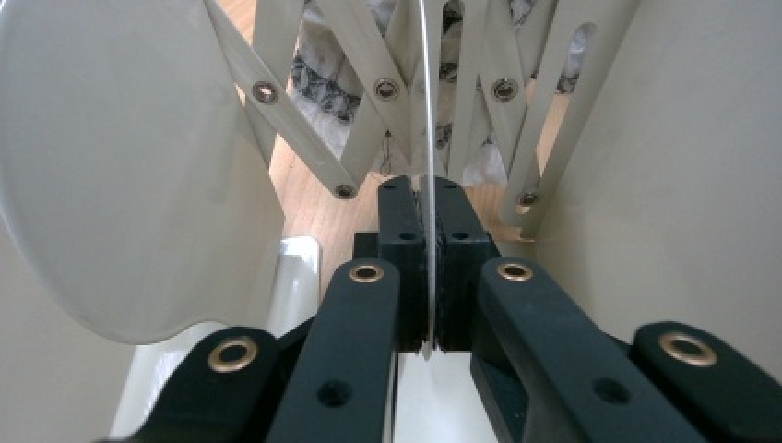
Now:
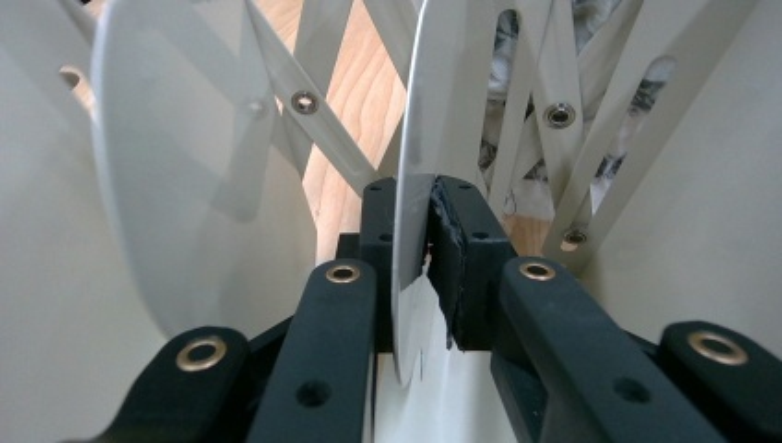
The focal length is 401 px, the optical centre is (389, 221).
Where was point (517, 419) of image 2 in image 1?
on the gripper
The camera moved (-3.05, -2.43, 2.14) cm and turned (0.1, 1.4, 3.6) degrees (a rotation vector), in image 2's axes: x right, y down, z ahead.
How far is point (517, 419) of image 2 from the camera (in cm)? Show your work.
In image 1: it moves with the camera, so can't triangulate
Estimated depth ≈ 6.9 cm
